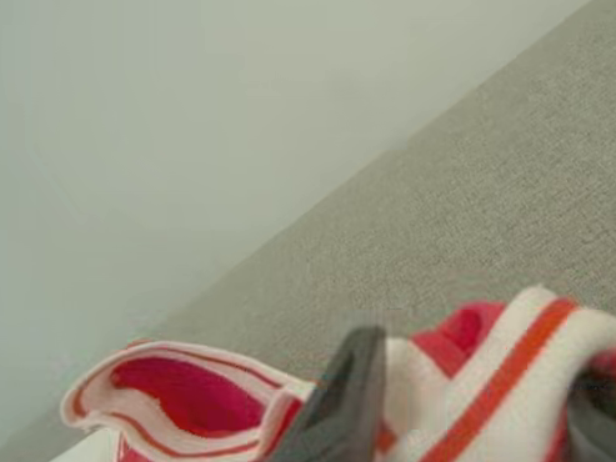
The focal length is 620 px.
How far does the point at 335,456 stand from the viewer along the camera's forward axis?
0.081m

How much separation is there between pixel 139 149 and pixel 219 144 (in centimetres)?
6.3

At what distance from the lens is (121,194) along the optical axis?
23.52 inches

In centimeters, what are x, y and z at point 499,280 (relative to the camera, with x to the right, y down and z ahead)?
(7.3, 1.8, 23.1)

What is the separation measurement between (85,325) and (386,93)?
0.361 m

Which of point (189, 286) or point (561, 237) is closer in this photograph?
point (561, 237)

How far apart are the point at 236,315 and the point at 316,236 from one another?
6.3 centimetres

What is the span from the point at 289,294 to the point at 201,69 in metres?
0.274

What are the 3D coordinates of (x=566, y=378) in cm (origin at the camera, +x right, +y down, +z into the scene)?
(3.8, 2.2, 8.5)

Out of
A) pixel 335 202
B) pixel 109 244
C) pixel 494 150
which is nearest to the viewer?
pixel 494 150

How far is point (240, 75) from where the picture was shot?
55.4 cm

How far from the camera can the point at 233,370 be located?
21.7 centimetres

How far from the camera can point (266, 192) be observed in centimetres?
60.0

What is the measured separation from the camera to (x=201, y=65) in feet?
1.805

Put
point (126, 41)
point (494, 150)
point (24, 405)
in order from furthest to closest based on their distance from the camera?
point (24, 405) > point (126, 41) > point (494, 150)

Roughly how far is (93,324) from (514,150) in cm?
48.8

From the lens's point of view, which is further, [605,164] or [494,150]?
[494,150]

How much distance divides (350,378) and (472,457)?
23 millimetres

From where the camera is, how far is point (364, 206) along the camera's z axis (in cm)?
35.5

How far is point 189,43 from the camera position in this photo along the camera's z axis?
1.781 ft

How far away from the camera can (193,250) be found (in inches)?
24.57

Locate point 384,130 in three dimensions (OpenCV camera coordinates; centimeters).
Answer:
(6.9, -9.0, 57.4)

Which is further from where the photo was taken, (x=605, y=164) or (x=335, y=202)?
(x=335, y=202)
